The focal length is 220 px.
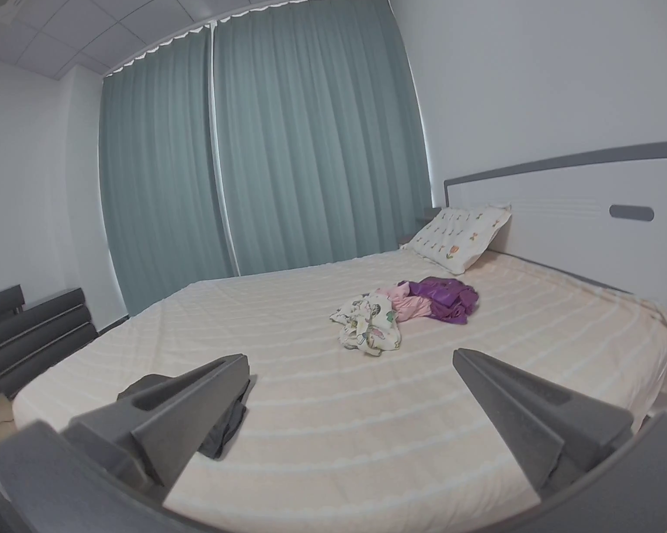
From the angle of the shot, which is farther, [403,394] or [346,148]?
[346,148]

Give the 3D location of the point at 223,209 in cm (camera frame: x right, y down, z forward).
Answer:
(-95.4, -47.0, 179.1)

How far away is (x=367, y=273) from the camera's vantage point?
119.7cm

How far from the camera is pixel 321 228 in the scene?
1849mm

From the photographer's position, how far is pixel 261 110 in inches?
62.66

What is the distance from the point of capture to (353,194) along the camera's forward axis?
5.861ft

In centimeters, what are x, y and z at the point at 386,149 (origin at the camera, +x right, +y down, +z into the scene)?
(43.7, -97.0, 170.0)

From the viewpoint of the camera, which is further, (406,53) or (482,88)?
(406,53)

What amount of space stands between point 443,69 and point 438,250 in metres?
1.224

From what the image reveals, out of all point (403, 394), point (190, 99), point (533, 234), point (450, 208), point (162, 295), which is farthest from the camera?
point (162, 295)

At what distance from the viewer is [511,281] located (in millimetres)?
725

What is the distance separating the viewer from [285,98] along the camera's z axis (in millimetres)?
1569

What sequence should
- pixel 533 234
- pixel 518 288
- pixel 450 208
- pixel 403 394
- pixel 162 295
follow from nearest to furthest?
1. pixel 403 394
2. pixel 518 288
3. pixel 533 234
4. pixel 450 208
5. pixel 162 295

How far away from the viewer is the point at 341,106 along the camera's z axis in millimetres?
1591

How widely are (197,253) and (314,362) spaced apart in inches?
71.53

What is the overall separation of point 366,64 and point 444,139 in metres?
1.000

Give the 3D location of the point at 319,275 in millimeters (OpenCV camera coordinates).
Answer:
(-85, 53, 1331)

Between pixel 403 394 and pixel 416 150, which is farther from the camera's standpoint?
pixel 416 150

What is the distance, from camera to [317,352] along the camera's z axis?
1.975 feet

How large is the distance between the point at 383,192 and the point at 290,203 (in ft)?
2.572

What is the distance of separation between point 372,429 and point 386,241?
1.700 meters

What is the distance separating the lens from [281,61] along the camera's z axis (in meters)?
1.475

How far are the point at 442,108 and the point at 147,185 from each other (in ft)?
8.647
